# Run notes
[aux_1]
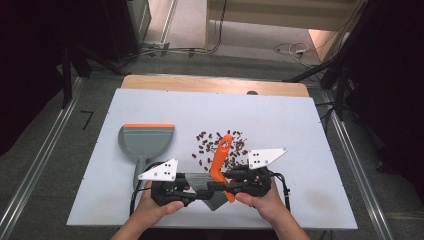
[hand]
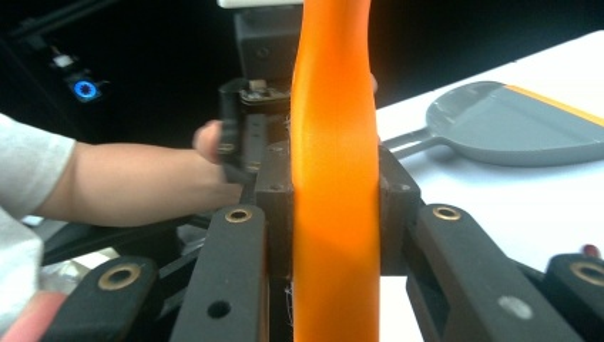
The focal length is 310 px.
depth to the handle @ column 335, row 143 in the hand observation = 7 cm
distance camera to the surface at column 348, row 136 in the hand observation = 8 cm
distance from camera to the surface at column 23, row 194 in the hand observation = 30 cm
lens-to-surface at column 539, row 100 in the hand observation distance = 35 cm
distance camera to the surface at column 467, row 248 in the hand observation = 6 cm
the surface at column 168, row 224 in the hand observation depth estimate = 36 cm
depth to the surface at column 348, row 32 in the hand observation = 7 cm
